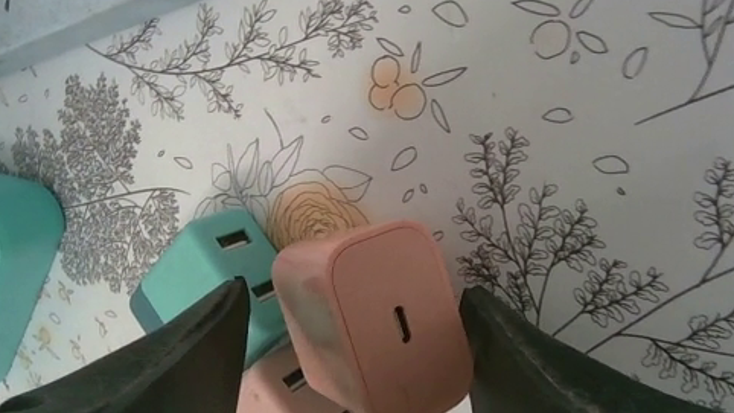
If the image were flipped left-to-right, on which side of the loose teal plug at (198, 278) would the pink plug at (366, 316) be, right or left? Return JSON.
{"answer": "left"}

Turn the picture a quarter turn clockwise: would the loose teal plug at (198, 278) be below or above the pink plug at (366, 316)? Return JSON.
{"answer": "above"}

